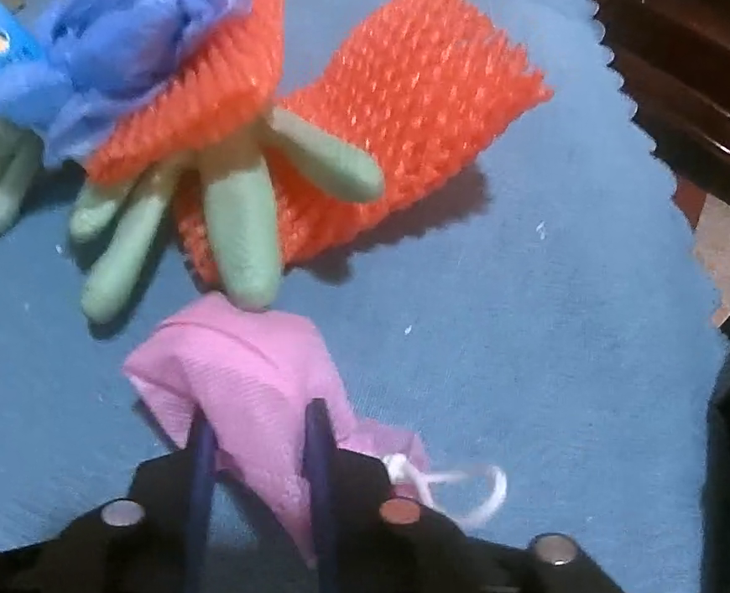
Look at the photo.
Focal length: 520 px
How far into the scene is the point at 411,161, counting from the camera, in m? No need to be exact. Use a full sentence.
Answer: The distance between the lens and the point at 411,161 is 0.16 meters.
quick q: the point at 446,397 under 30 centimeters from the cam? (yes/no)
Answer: yes
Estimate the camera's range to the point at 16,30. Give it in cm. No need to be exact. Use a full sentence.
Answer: The z-distance from the camera to the point at 16,30 is 17 centimeters.
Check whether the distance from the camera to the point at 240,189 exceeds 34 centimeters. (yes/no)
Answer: no
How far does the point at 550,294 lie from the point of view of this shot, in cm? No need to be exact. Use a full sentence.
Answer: The depth of the point at 550,294 is 18 centimeters.
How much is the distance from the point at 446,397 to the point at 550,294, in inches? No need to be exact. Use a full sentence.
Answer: Between the point at 446,397 and the point at 550,294, the distance is 2 inches.
